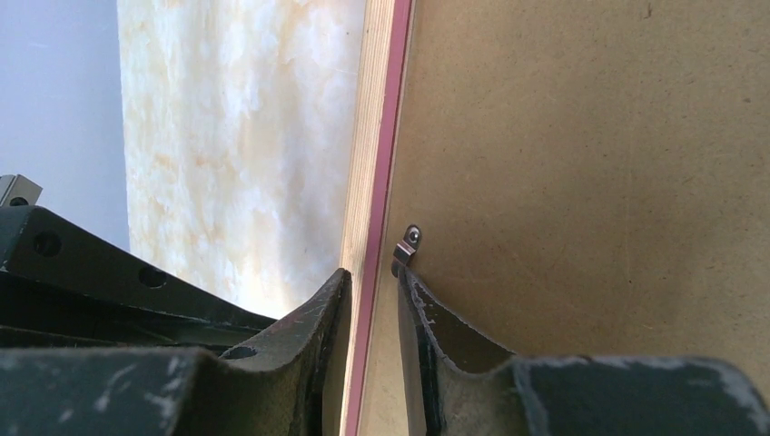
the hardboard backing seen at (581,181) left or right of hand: right
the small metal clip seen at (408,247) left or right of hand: right
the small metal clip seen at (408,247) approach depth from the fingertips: 0.9 cm
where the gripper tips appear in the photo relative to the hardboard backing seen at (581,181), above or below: below
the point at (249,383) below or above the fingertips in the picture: below
